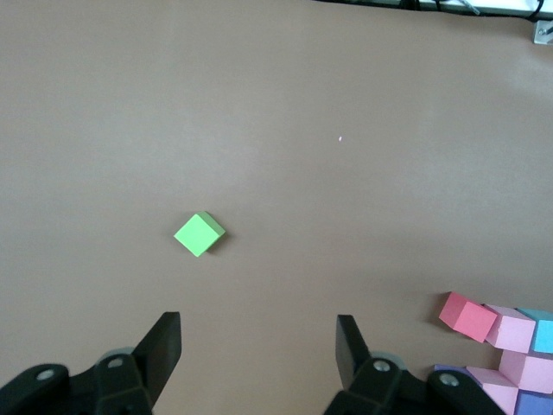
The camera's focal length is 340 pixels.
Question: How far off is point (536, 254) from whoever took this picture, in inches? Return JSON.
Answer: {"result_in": 25.6}

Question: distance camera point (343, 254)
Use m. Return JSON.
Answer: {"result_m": 0.667}

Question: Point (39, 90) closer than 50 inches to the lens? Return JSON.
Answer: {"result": true}

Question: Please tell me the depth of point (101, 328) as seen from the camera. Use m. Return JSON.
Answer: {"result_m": 0.701}

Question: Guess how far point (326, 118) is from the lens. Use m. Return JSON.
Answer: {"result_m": 0.651}

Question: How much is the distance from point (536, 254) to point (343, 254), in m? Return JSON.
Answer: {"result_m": 0.377}

